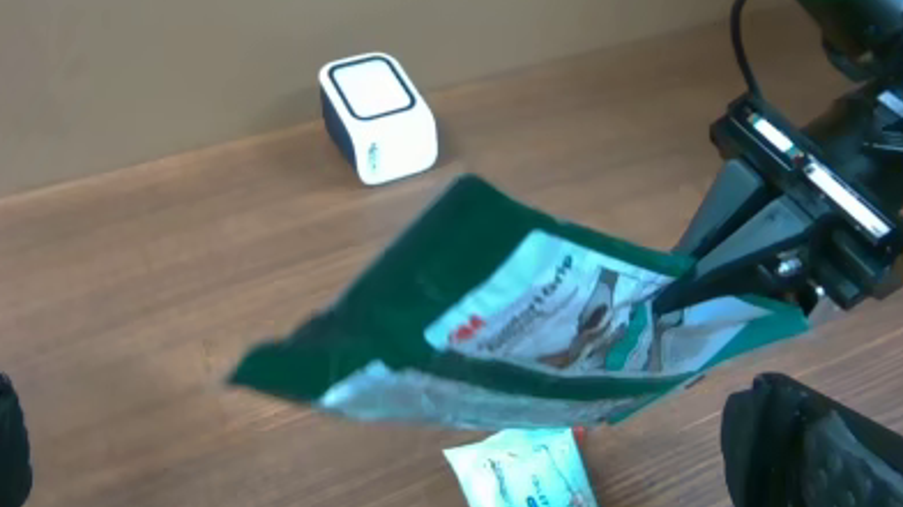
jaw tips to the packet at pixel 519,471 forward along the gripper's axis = 24.6 cm.
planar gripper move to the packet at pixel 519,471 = Right 8.0 cm, then down 30.1 cm.
